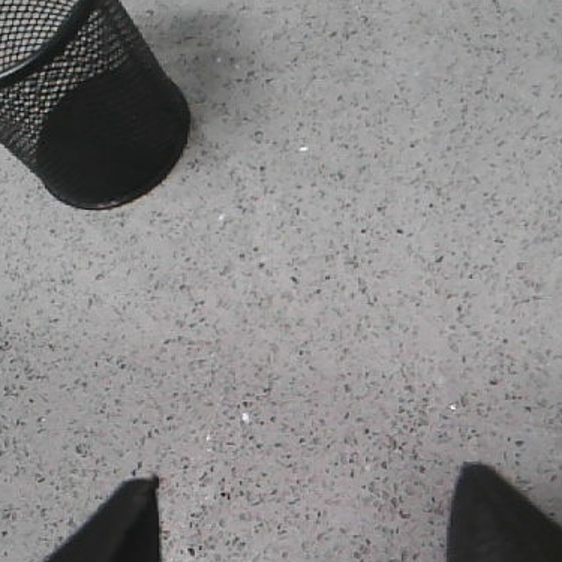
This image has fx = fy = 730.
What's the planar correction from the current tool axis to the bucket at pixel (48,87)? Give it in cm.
Left by 9.7 cm / up by 5.7 cm
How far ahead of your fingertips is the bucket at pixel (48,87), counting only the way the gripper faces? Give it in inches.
7.9 in
